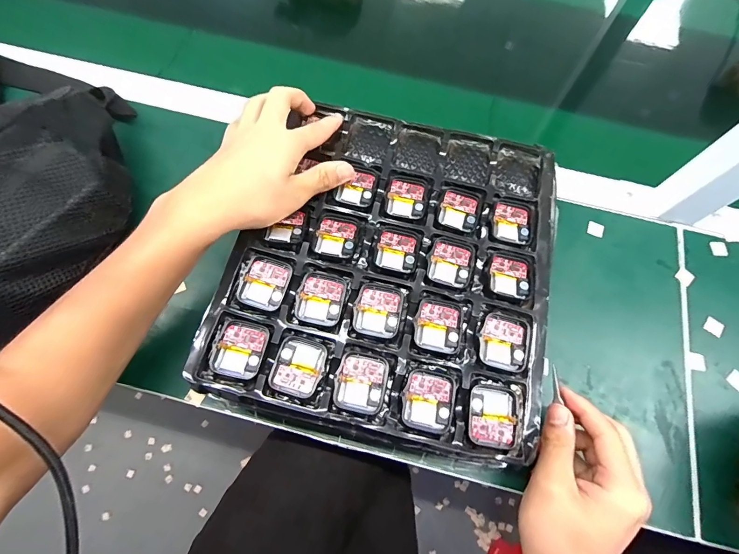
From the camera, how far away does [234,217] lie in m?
0.281

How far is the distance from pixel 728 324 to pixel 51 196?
641mm

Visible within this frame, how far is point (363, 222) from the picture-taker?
1.083 feet

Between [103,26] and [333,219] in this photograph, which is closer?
[333,219]

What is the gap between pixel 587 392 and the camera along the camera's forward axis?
0.341 metres

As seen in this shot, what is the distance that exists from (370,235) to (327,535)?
336mm

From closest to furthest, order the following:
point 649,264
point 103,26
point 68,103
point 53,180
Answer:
point 53,180, point 68,103, point 649,264, point 103,26

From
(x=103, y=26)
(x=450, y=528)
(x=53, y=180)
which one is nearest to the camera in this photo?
(x=53, y=180)

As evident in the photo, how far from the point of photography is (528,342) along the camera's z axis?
0.291 m

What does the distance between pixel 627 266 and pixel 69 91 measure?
58.8 cm

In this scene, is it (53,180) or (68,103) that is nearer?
(53,180)

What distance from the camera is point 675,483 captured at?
0.322m

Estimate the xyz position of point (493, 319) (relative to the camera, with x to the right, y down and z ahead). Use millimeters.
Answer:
(99, 34, 296)

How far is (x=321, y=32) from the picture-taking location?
1170 mm

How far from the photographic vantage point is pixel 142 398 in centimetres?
96.2

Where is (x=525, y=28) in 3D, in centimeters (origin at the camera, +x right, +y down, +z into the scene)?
(36.6, -58.4, 87.4)

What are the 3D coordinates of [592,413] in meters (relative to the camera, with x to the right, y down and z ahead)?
(0.167, 0.102, 0.278)

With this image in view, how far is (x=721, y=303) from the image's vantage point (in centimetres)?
38.0

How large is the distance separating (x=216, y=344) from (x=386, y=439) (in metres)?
0.145

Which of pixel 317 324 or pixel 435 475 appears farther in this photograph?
pixel 435 475

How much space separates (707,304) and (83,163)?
60.8 centimetres

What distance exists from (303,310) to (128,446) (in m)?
0.920

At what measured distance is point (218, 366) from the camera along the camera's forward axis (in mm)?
277
